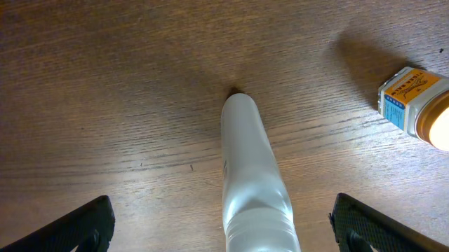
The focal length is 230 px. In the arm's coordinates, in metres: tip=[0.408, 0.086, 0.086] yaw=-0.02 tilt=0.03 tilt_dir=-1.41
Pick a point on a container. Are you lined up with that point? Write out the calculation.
Container: at (414, 94)
Spot straight below the gripper: (222, 206)
Error right in the picture ≈ 0.122 m
Error up in the picture ≈ 0.025 m
Picture right, in the arm's axes = (cos(yaw), sin(yaw)) = (cos(-0.02), sin(-0.02)) = (1.000, -0.020)
Picture up, in the arm's axes = (-sin(yaw), cos(yaw)) = (0.020, 1.000)
Move = error right × picture right + error up × picture up = 0.122 × (1.000, -0.020) + 0.025 × (0.020, 1.000) = (0.122, 0.023) m
New position = tip + move = (0.408, 0.086) + (0.122, 0.023) = (0.530, 0.109) m
Distance to move = √(0.122² + 0.023²) = 0.124 m
Lined up (within 0.02 m)? 0.124 ≥ 0.02, so no
